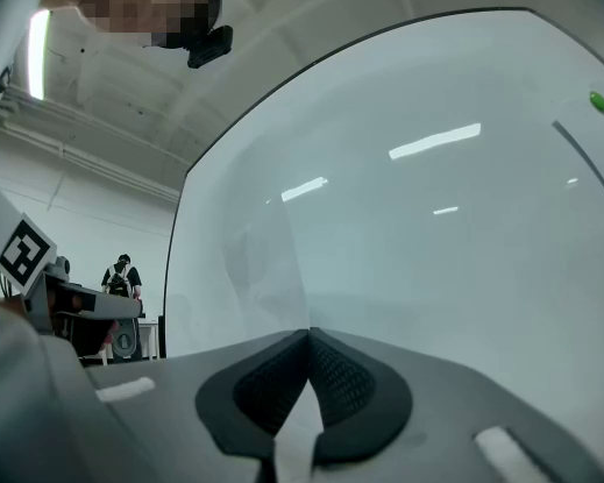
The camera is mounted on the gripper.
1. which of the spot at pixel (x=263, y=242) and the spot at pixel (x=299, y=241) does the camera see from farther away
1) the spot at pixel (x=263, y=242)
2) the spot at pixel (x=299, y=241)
1
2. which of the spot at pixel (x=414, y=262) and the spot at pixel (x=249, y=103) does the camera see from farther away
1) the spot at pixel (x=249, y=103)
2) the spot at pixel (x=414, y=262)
1
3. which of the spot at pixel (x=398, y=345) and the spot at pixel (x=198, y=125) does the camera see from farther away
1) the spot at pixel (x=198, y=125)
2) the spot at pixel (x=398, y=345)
1
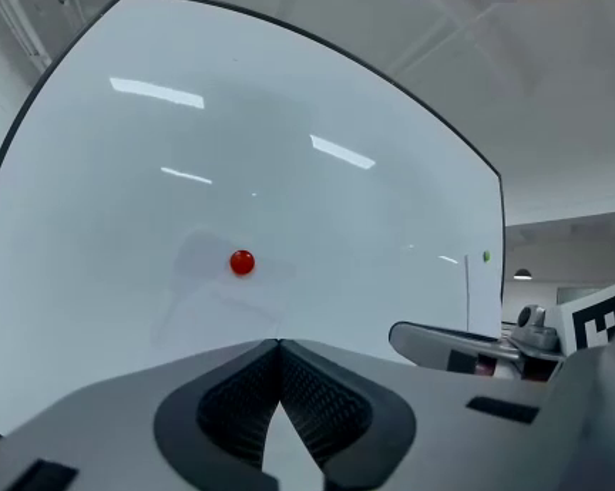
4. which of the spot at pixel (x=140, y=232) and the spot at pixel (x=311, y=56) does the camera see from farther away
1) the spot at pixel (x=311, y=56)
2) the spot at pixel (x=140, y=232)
1
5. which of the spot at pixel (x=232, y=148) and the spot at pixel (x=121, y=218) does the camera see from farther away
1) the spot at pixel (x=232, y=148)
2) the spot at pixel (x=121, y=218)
1
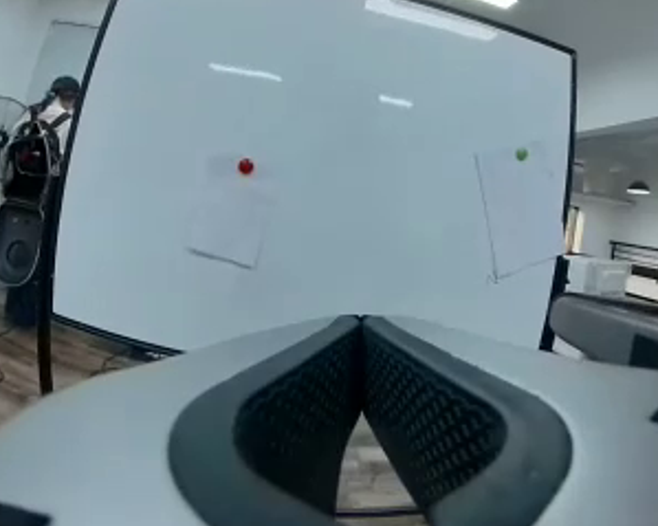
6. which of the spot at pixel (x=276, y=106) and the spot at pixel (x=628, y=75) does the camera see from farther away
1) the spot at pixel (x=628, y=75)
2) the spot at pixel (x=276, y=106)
1
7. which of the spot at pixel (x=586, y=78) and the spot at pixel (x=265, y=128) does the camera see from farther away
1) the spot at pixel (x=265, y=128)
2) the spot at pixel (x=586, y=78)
2
